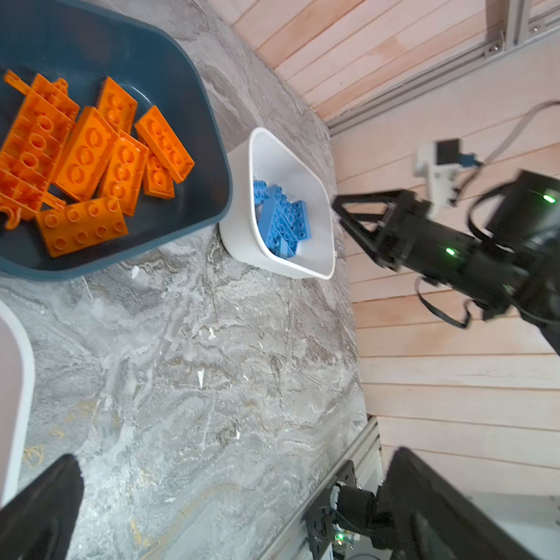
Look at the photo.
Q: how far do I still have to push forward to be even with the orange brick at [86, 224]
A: approximately 185 millimetres
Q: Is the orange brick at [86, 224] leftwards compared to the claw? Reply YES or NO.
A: YES
